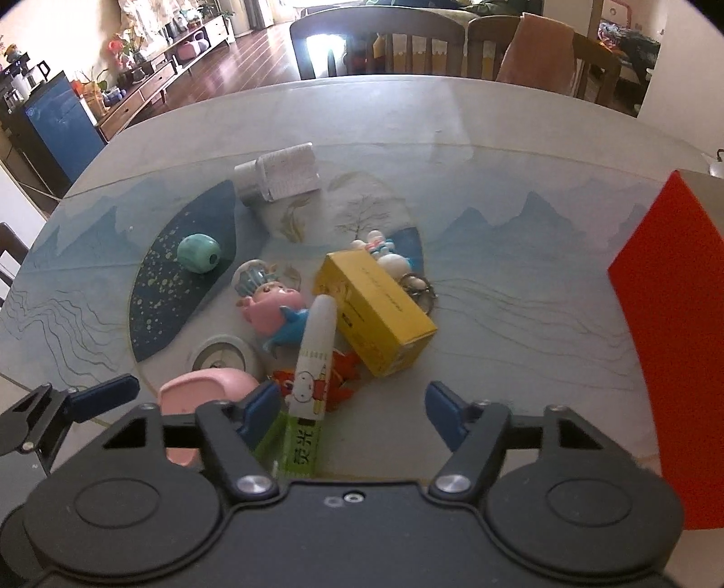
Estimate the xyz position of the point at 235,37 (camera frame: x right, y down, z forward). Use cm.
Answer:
(-156.3, -350.1, 309.0)

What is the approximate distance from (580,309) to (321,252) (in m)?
0.192

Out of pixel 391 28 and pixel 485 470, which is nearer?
pixel 485 470

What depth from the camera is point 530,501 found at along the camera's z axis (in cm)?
4.8

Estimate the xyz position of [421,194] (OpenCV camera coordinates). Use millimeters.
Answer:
(54, -95, 263)

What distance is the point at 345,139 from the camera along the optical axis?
0.312 metres

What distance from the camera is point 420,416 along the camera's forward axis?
7.14 inches

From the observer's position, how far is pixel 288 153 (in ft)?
0.803

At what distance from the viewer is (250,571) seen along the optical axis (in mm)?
36

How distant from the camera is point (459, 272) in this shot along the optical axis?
0.735ft

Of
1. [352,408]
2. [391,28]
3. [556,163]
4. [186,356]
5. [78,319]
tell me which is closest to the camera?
[352,408]

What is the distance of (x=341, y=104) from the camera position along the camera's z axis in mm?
353

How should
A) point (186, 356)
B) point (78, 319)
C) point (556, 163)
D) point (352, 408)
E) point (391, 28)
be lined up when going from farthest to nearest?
point (391, 28) > point (556, 163) > point (78, 319) > point (186, 356) > point (352, 408)

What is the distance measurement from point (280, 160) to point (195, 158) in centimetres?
17.1

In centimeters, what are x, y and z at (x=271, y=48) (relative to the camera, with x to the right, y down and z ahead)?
(-89.5, -275.0, 268.9)

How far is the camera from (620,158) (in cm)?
27.9

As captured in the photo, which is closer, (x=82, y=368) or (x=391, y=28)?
(x=82, y=368)

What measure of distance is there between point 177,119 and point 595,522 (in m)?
0.587

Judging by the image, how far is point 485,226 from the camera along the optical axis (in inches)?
9.49

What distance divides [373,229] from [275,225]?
8.0 cm

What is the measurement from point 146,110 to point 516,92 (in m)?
3.036

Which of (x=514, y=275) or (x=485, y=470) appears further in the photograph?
(x=514, y=275)

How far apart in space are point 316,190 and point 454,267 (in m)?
0.136
